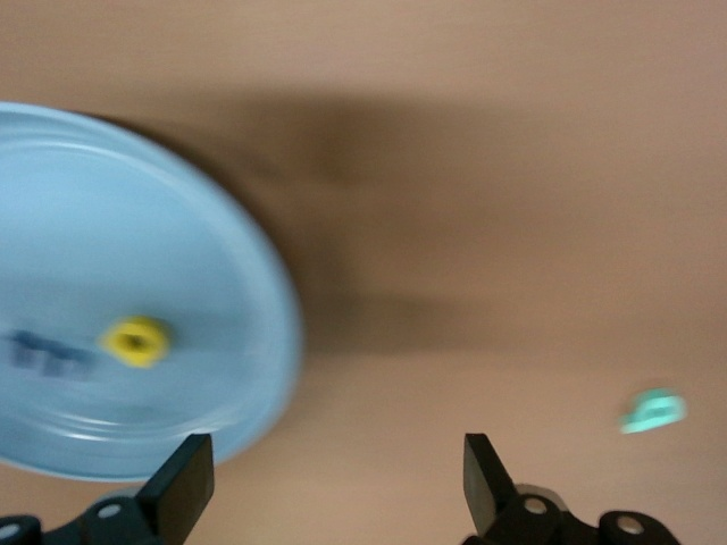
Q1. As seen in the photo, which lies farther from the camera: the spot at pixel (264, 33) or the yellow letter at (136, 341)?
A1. The yellow letter at (136, 341).

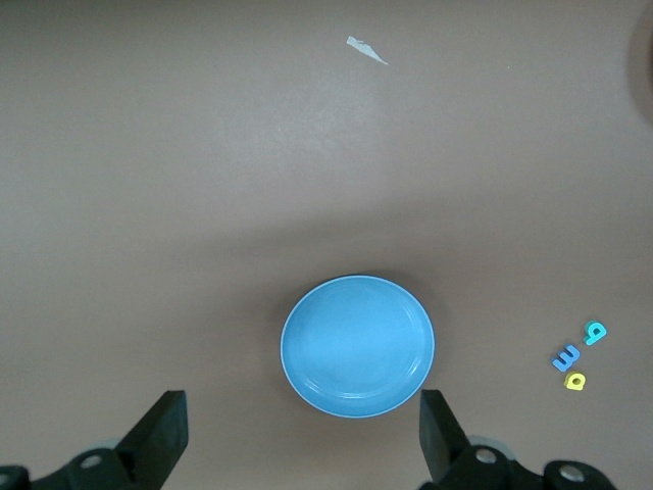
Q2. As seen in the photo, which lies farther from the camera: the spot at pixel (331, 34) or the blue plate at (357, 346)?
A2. The blue plate at (357, 346).

